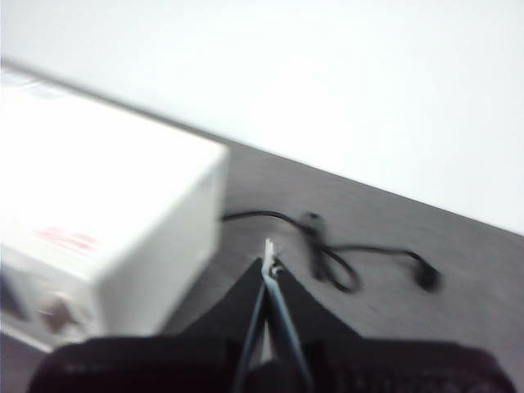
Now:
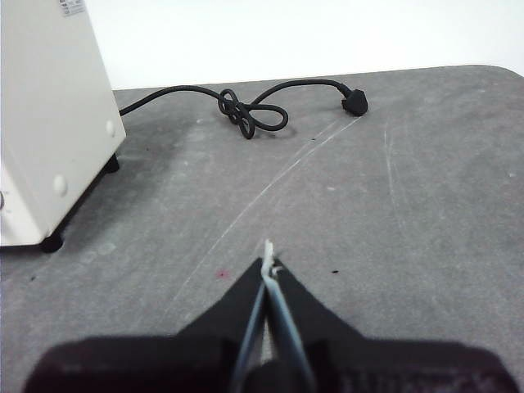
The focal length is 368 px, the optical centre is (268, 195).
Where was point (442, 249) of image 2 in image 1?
out of view
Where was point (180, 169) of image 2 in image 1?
hidden
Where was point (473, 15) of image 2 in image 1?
out of view
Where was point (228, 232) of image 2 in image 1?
out of view
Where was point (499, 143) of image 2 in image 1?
out of view
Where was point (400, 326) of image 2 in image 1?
out of view
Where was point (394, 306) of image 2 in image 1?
out of view
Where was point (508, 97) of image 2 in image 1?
out of view
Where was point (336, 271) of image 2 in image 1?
out of view
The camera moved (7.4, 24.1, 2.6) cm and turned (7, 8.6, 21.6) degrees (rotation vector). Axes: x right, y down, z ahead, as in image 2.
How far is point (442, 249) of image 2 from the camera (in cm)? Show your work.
Same point in image 1: out of view, so can't triangulate
Depth ≈ 29.8 cm
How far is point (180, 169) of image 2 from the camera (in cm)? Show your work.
Same point in image 1: hidden, so can't triangulate
Depth ≈ 44.6 cm
